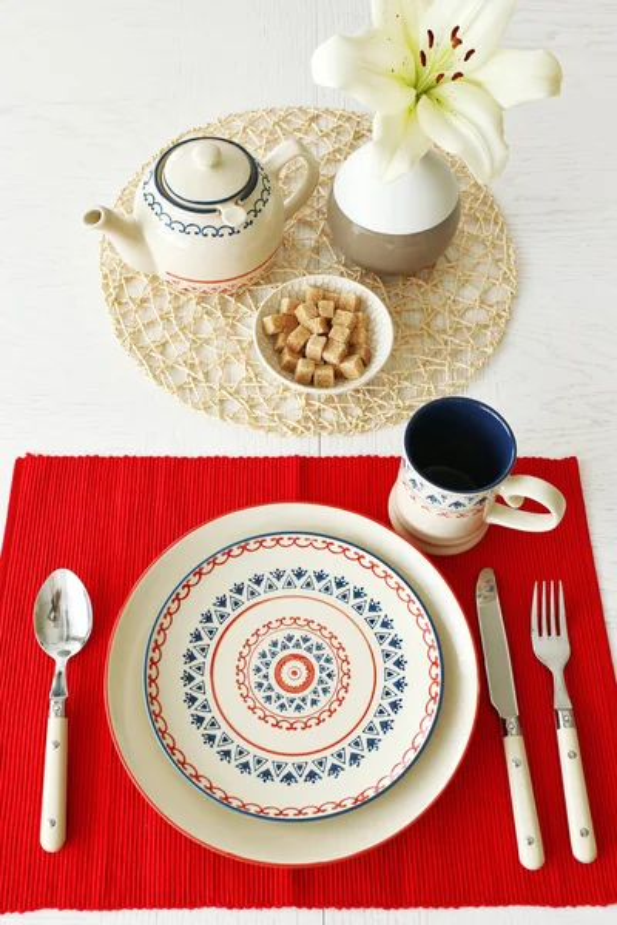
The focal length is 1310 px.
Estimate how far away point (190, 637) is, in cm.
96.0
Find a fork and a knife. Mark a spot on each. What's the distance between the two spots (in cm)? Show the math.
Fork: pixel (568, 736), depth ≈ 94.5 cm
Knife: pixel (509, 720), depth ≈ 94.6 cm
Difference across the image ≈ 4.4 cm
Depth difference = 94.6 - 94.5 = 0.1 cm
Distance = √(difference across the image² + depth difference²) = √(4.4² + 0.1²) = 4.4 cm
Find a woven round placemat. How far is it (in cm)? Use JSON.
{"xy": [224, 324], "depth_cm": 112.1}
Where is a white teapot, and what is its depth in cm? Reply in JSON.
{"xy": [207, 215], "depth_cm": 103.6}
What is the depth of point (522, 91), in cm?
92.5
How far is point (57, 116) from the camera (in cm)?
124.3
